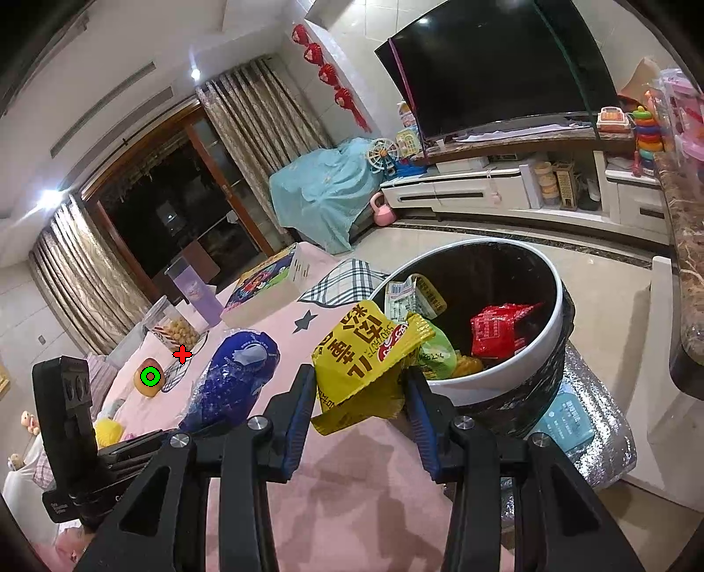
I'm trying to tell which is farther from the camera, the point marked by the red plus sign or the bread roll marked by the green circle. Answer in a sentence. Of the point marked by the red plus sign and the bread roll marked by the green circle, the camera is farther from the point marked by the red plus sign.
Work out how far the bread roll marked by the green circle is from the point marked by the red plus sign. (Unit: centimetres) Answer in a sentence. distance from the bread roll marked by the green circle to the point marked by the red plus sign is roughly 11.6 cm
